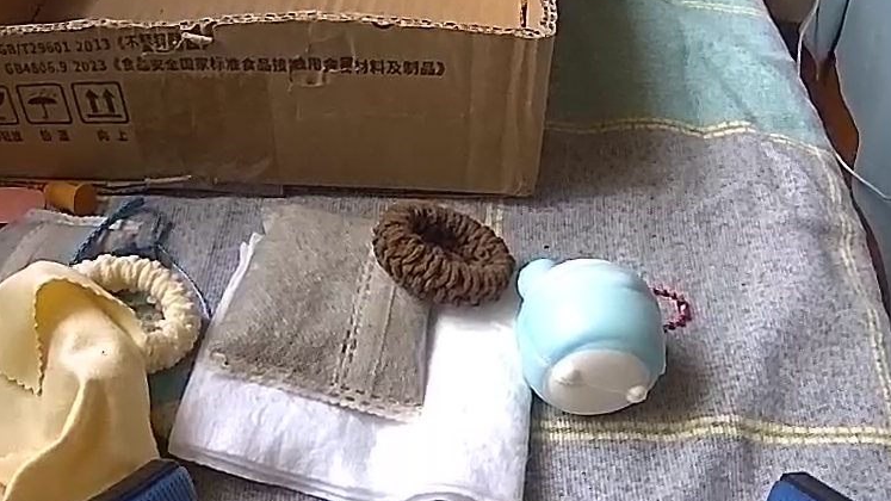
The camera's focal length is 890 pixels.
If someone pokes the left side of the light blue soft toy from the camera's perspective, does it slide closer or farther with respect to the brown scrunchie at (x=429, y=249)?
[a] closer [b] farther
[b] farther
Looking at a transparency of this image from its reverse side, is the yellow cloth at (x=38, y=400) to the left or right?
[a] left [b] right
[b] right
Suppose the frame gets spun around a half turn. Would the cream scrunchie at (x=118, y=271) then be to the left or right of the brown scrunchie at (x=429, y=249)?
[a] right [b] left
[a] right
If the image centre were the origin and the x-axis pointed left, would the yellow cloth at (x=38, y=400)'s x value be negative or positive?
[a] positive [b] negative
[a] positive
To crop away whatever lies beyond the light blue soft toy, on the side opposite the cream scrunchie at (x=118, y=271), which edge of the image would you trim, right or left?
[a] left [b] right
[b] right
